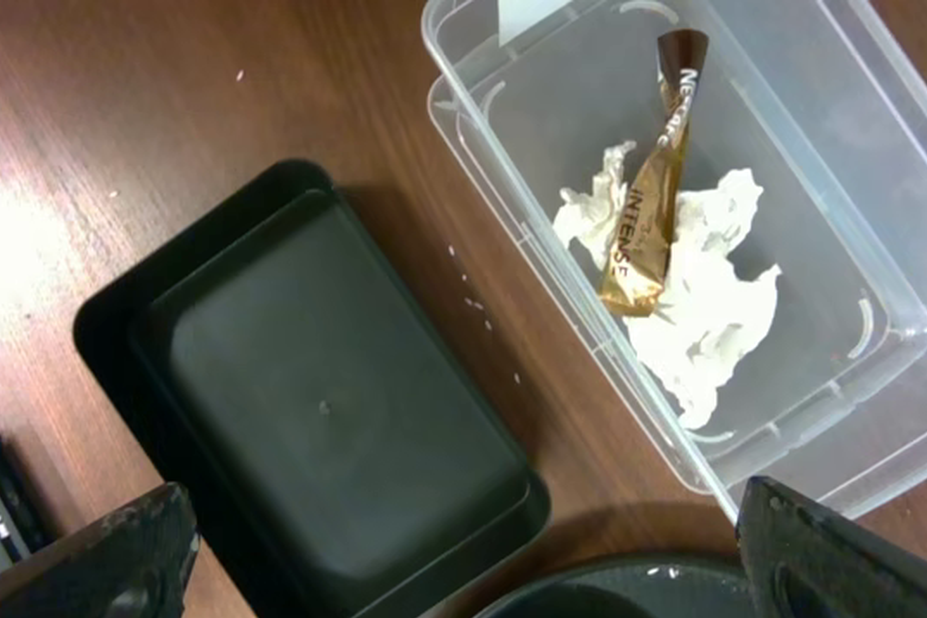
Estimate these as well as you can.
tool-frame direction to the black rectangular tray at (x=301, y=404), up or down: Down
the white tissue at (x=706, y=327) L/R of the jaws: Right
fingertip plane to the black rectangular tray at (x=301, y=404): 23 cm
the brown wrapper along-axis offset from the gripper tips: 24 cm
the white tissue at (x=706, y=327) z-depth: 34 cm
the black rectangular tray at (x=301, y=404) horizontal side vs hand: Left
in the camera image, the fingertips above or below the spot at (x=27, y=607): Above
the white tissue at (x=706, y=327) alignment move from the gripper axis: 14 cm to the right / 9 cm down
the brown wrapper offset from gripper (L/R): 10 cm to the right
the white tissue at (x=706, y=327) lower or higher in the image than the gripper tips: Higher
